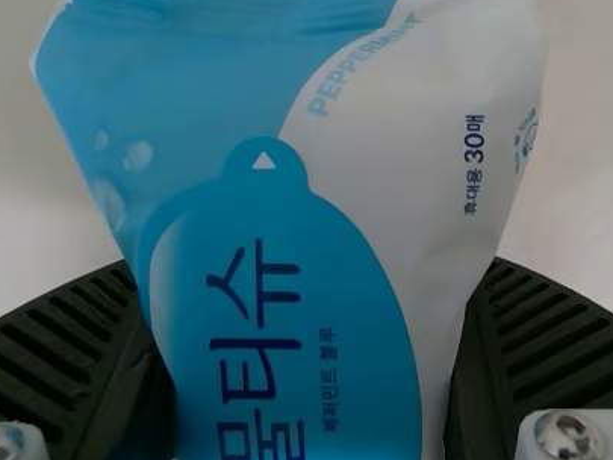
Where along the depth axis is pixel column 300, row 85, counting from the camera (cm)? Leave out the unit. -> 8.1
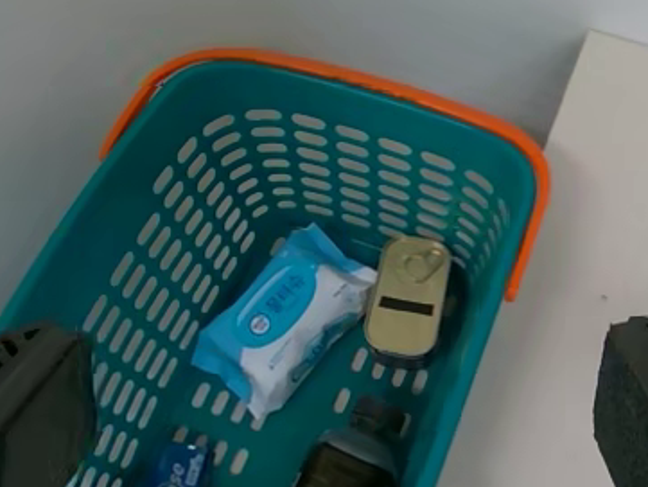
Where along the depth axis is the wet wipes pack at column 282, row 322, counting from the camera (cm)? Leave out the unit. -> 54.3
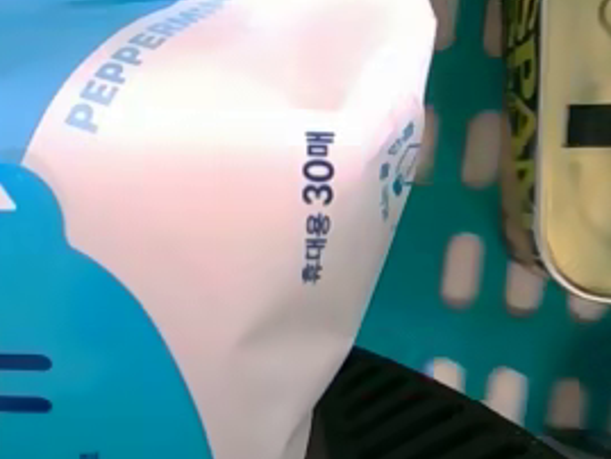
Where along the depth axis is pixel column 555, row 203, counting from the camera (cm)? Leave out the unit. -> 21.9
